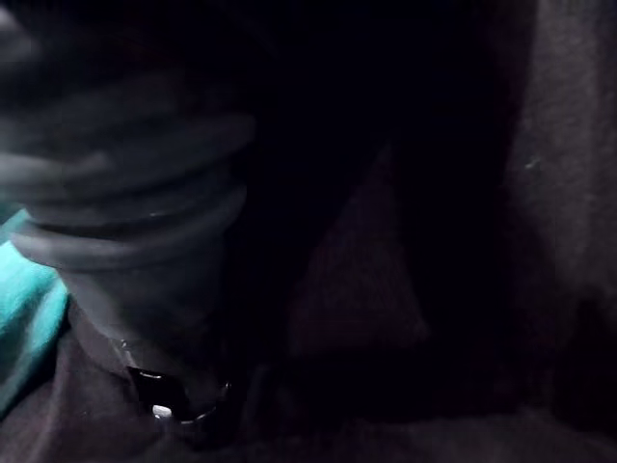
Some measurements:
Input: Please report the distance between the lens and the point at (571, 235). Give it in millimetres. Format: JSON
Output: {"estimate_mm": 70}
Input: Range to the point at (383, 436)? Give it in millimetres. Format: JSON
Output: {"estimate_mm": 63}
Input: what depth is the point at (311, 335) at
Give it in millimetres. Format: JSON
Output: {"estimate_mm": 77}
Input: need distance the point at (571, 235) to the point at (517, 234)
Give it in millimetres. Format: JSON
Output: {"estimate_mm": 11}
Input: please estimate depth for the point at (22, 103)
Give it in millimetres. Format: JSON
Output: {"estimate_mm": 43}
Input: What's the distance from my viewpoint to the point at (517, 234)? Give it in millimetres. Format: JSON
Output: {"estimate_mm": 75}
